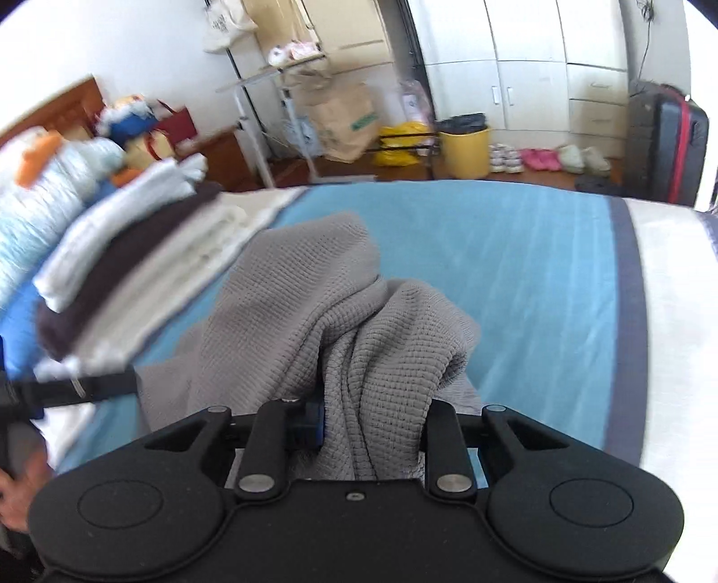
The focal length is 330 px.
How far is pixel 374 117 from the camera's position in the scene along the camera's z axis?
142.9 centimetres

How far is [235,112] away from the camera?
1526mm

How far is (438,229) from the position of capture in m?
0.37

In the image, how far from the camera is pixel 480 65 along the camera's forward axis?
1.18 meters

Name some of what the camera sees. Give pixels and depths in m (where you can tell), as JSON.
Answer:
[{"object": "grey waffle-knit garment", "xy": [305, 291]}, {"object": "blue bed cover", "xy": [516, 269], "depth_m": 0.287}, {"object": "yellow bin", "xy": [464, 147], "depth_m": 1.206}, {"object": "dark suitcase", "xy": [668, 143]}]

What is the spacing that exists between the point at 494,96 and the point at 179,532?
1781mm

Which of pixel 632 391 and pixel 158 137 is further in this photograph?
pixel 158 137

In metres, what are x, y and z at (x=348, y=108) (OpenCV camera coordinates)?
(-0.027, -0.906, 1.299)

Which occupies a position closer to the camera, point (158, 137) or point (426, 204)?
point (426, 204)

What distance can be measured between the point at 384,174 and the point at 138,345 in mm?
1432

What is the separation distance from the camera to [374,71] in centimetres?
145.5

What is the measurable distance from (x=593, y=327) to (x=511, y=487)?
226 mm

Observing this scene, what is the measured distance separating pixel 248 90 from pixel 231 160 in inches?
28.57

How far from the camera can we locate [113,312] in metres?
0.38

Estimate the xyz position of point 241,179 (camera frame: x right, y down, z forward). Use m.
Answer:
(-0.475, -0.556, 1.283)

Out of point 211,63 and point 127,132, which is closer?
point 127,132

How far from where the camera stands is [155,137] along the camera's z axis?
1009 millimetres

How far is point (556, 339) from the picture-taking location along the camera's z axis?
221 millimetres
